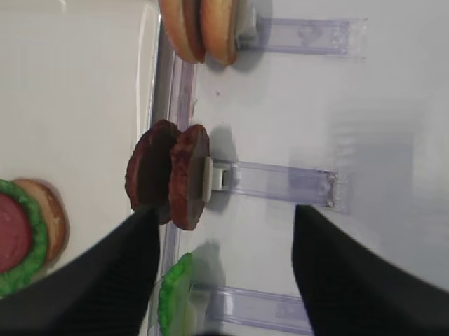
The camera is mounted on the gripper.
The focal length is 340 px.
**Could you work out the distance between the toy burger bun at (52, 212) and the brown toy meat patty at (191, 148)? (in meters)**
Roughly 0.187 m

